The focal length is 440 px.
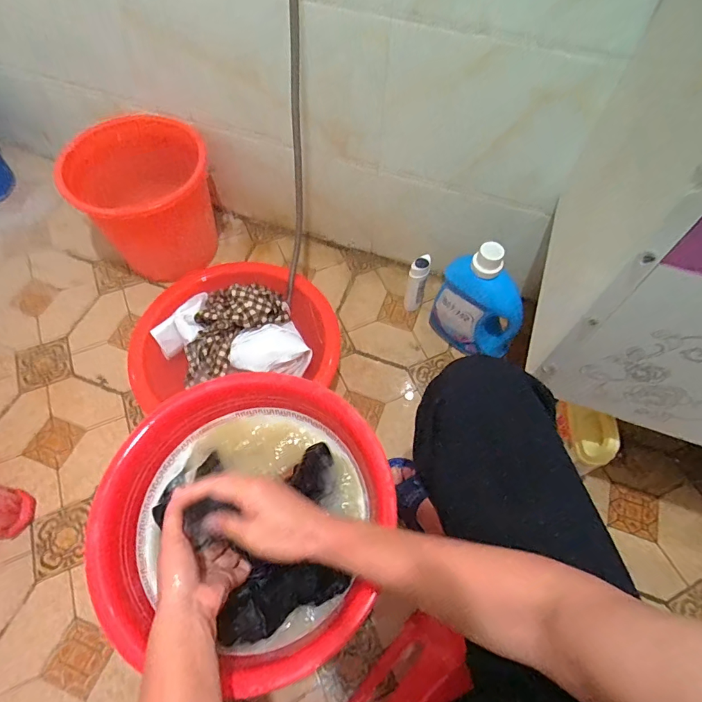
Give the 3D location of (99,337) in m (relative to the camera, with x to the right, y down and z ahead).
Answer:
(-0.607, -0.032, 1.056)

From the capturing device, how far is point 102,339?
3.466 feet

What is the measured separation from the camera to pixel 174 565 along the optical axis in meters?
0.43

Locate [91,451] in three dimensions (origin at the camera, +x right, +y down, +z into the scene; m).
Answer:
(-0.550, 0.213, 0.927)

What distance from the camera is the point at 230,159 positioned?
1.10 m

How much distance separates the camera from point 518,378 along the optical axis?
1.500 ft

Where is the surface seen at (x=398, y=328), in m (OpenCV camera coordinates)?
(0.120, -0.057, 1.102)

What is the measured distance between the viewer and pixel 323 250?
119.0 cm

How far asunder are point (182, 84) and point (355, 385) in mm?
778

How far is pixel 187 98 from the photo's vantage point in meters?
1.00

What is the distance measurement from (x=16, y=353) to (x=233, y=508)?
92.3 cm

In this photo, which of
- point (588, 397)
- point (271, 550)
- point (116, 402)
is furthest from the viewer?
point (116, 402)

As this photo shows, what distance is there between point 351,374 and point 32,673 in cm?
78.8

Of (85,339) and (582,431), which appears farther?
(85,339)

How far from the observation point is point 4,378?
1.00 metres

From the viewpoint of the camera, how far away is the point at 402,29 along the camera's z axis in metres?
0.72

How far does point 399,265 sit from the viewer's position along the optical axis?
3.805 feet

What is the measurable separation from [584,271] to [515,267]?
386 millimetres

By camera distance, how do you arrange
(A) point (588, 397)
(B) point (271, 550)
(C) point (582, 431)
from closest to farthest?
(B) point (271, 550) → (A) point (588, 397) → (C) point (582, 431)

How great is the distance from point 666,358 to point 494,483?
0.25 m

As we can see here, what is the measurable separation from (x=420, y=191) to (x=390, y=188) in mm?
74

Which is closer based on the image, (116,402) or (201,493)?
(201,493)

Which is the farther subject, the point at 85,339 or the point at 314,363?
the point at 85,339
